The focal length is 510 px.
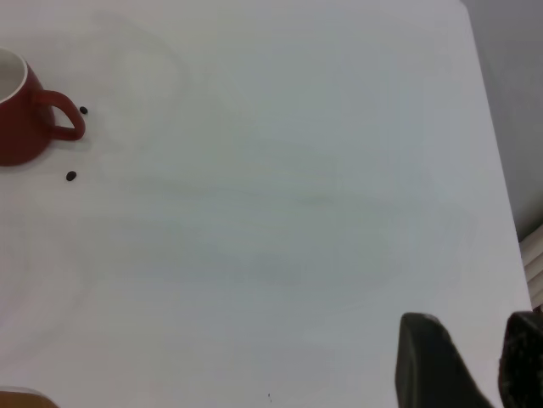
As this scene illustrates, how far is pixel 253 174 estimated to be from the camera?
0.553 m

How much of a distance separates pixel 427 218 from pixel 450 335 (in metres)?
0.124

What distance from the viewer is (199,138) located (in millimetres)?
569

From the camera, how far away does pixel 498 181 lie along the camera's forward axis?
582mm

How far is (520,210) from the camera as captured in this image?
101.3 cm

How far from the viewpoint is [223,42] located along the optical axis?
642 mm

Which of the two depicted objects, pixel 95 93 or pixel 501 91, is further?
pixel 501 91

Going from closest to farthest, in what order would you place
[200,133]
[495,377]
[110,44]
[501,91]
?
[495,377], [200,133], [110,44], [501,91]

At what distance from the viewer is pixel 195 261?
49.7cm

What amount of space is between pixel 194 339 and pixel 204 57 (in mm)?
343

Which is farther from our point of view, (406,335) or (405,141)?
(405,141)

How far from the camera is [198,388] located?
1.445 feet

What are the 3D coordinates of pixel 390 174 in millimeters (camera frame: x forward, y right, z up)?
(571, 137, 37)

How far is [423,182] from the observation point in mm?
571

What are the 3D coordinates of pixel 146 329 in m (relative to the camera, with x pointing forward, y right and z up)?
(0.461, -0.107, -0.107)

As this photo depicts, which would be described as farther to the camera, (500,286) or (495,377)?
(500,286)

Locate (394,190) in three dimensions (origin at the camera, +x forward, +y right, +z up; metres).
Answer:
(0.561, 0.139, 0.019)

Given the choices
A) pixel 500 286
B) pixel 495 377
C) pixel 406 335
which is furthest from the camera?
pixel 500 286

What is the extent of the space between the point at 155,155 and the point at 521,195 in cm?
73.2

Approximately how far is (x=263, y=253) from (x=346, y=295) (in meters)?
0.090

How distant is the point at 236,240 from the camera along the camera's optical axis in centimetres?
51.3

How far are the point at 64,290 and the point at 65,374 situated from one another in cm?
7.5

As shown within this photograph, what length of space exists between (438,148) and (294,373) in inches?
12.16
